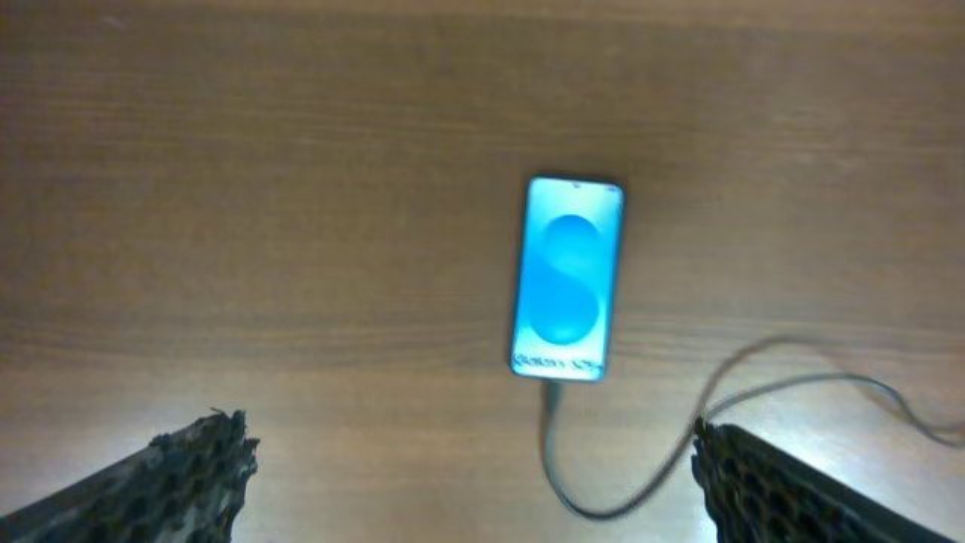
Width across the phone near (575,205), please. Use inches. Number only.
3.0

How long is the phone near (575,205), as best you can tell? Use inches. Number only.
6.2

